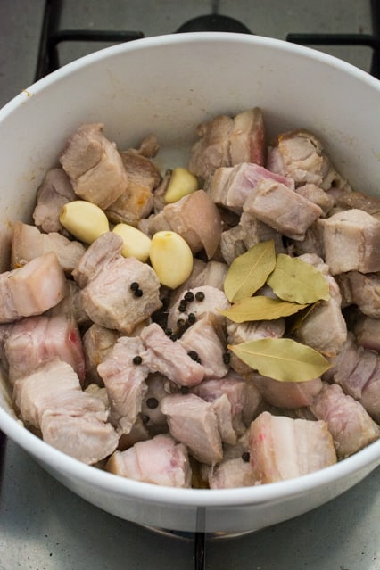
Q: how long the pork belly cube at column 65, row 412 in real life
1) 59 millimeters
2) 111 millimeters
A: 1
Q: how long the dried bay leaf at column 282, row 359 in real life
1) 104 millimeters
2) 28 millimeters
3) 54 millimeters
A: 3
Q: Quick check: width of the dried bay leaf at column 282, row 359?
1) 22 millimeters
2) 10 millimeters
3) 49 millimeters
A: 1
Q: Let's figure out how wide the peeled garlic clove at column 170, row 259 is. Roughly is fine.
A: 24 millimeters
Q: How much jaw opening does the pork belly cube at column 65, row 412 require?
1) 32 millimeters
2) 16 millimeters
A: 1
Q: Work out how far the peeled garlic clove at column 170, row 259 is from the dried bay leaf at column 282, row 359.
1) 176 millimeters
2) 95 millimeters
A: 2
